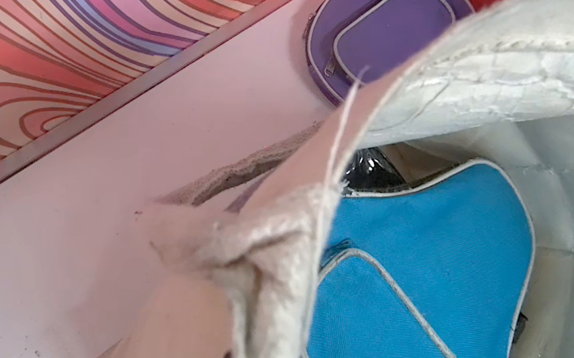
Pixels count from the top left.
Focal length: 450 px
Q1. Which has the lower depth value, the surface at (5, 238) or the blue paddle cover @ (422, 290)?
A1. the blue paddle cover @ (422, 290)

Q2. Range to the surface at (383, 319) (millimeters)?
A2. 246 mm

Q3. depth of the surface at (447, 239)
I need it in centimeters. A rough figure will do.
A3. 28 cm

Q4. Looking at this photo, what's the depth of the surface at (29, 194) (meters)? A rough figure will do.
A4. 0.44 m

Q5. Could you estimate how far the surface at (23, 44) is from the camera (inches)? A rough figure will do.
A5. 16 in

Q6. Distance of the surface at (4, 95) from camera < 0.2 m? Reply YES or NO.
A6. NO

